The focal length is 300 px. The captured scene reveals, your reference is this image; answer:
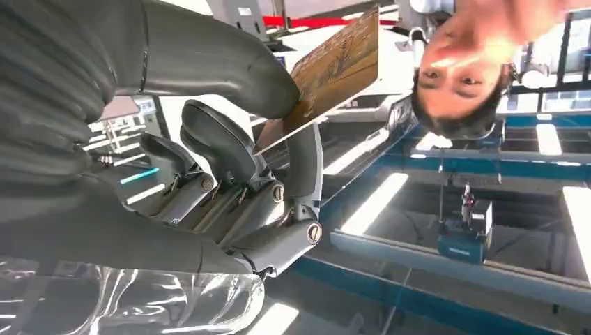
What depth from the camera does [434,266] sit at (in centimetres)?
207.9

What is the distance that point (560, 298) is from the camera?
1756 mm

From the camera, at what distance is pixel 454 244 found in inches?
74.36

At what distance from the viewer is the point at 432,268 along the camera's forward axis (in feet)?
6.861

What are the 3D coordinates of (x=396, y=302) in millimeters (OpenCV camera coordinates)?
(659, 878, 1986)

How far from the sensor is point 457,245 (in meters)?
1.874

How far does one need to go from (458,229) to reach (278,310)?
4.196ft

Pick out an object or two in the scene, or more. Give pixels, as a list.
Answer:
- brown patterned card (336, 66)

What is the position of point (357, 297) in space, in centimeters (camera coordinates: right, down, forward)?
(42.9, 90.6, 213.2)

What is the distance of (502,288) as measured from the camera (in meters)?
1.896

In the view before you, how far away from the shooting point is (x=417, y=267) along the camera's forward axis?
2152mm

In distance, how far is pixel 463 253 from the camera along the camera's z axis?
1851 mm
